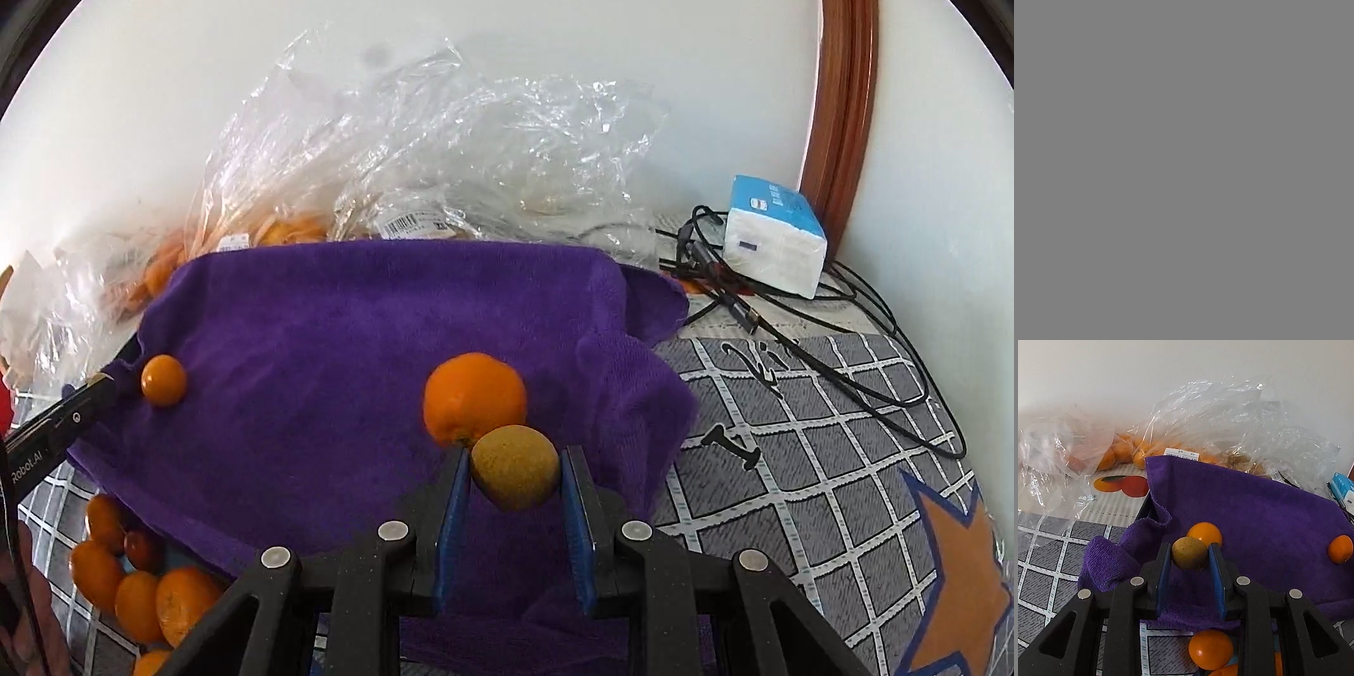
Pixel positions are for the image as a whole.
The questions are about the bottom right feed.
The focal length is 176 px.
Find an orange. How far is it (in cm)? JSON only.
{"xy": [1206, 531], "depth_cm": 15.6}
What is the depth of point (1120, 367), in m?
0.25
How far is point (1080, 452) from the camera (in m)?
0.19
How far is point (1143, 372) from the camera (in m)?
0.26
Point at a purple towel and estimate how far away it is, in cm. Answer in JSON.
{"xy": [1263, 515], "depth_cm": 23.5}
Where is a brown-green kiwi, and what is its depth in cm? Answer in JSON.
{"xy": [1189, 551], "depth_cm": 10.9}
